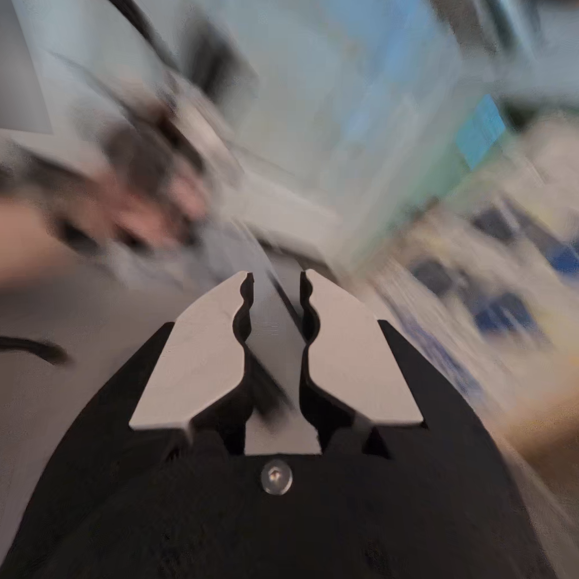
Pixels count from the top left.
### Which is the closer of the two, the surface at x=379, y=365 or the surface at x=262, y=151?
surface at x=379, y=365

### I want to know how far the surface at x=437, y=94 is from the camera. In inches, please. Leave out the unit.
120.9

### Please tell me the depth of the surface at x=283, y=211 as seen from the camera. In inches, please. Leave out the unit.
132.9

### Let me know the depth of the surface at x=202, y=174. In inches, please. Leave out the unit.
8.0

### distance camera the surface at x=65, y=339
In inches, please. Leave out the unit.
13.0

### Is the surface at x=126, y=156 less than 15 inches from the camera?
yes

